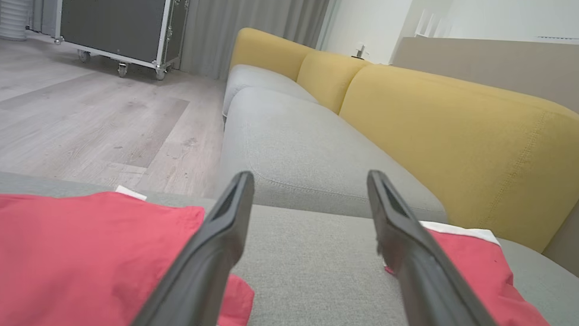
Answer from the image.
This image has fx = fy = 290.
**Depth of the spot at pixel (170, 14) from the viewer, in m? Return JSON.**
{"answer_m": 2.22}

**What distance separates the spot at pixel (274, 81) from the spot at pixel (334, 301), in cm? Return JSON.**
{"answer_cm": 185}

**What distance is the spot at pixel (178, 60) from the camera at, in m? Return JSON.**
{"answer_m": 3.16}

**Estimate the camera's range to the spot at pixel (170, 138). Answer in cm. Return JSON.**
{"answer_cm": 147}

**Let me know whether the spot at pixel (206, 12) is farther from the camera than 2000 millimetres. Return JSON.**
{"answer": true}

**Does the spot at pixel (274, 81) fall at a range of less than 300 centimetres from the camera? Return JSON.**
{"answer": true}

